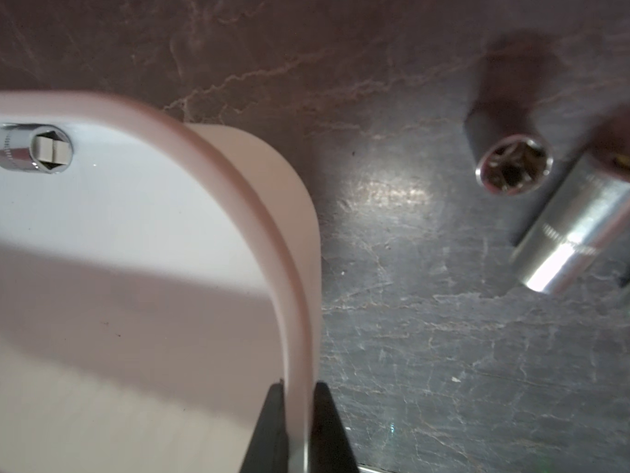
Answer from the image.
deeper object, the spot at (152, 55) vs the spot at (281, 426):
The spot at (152, 55).
deeper object, the spot at (9, 18) vs the spot at (611, 18):
The spot at (9, 18).
deeper object, the spot at (532, 39) vs the spot at (451, 405):
The spot at (451, 405).
